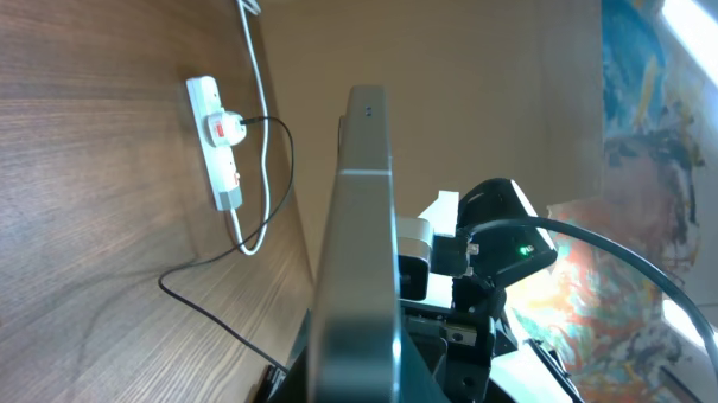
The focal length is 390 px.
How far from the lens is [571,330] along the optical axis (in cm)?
273.7

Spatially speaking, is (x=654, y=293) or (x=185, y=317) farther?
(x=654, y=293)

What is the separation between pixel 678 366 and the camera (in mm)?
2711

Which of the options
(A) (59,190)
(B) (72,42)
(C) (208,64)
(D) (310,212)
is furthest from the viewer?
(D) (310,212)

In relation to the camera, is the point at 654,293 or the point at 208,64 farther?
the point at 654,293

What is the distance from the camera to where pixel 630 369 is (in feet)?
9.069

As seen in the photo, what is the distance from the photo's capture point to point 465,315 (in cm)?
21.5

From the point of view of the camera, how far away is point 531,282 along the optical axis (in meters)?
2.657

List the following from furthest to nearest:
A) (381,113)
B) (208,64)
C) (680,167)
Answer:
1. (680,167)
2. (208,64)
3. (381,113)

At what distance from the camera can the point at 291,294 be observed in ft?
2.929

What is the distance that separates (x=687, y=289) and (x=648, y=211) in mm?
630

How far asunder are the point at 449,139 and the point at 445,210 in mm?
791

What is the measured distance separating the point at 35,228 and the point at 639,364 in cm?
354.7

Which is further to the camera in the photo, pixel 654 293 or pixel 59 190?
pixel 654 293

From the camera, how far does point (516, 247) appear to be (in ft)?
0.816

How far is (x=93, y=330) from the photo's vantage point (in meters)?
0.346

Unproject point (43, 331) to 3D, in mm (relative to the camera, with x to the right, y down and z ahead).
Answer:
(-247, 102, 301)

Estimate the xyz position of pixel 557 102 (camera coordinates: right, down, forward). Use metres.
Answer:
(0.471, -0.235, 0.902)

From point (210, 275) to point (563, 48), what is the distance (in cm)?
88.0

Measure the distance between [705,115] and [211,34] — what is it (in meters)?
2.820

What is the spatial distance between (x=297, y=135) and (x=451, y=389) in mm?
837

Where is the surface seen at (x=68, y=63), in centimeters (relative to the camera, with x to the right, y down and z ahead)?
(-26.9, -12.8, 35.5)

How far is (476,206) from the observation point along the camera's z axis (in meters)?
0.266
